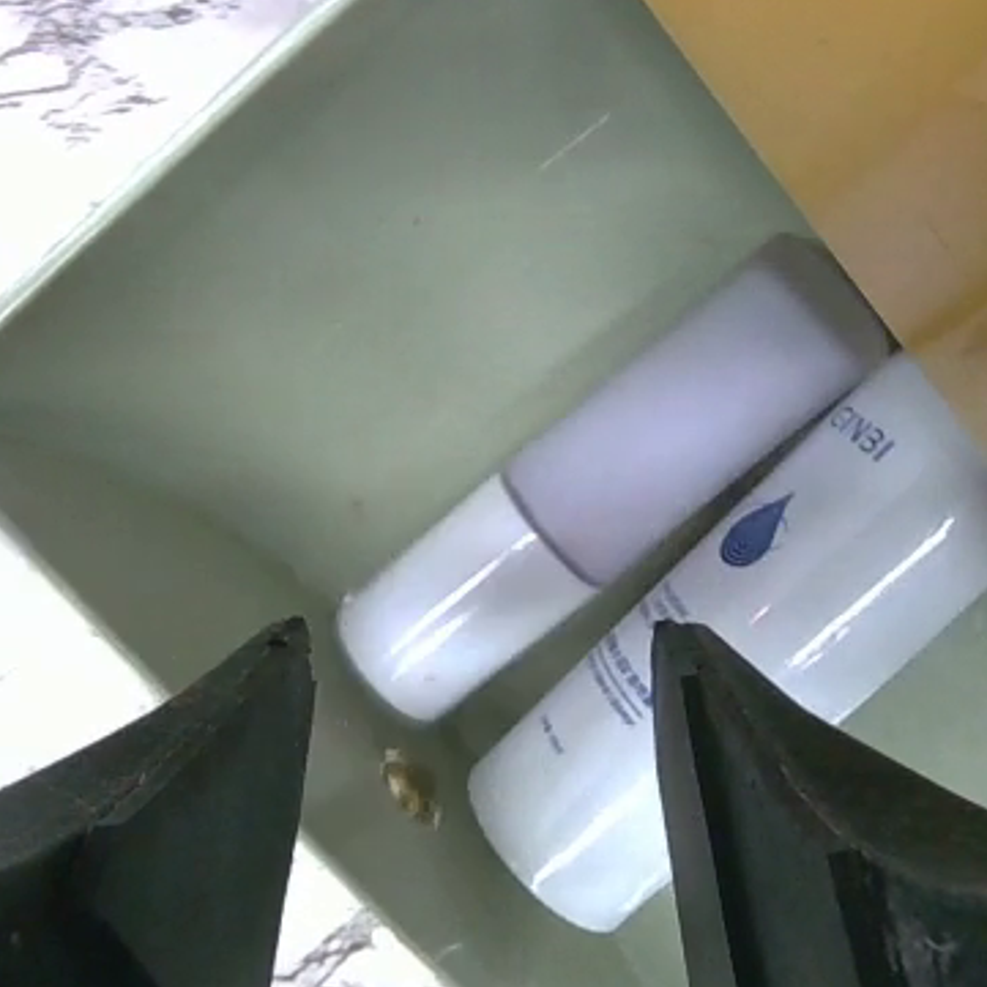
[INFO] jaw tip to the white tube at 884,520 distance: 9.3 centimetres
